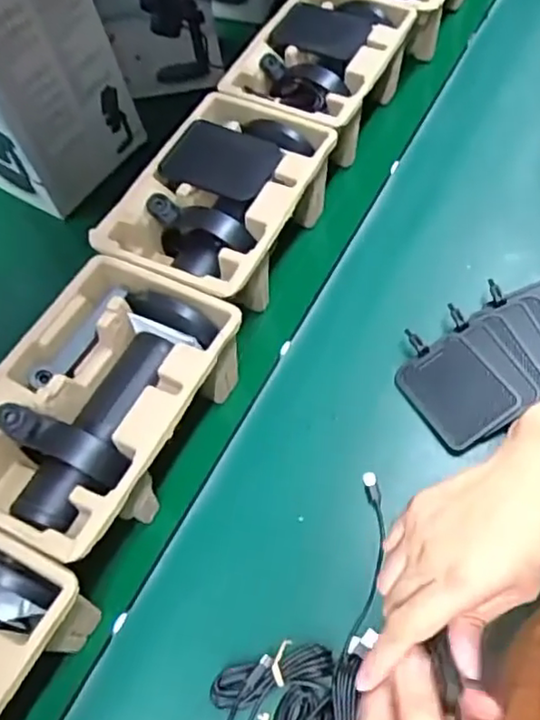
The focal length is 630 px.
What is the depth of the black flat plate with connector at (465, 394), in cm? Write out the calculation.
Opposite edges: (432, 347), (499, 429)
True span: about 10.0 cm
Span in pixels = sqrt((499 - 432)^2 + (429 - 347)^2) = 106 px
Depth = focal length * true span / span in pixels = 630 * 10.0 / 106 = 59.4 cm
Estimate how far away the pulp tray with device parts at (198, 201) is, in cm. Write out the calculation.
Opposite edges: (90, 244), (335, 132)
True span: about 27.4 cm
Span in pixels = sqrt((335 - 90)^2 + (244 - 132)^2) = 269 px
Depth = focal length * true span / span in pixels = 630 * 27.4 / 269 = 64.2 cm
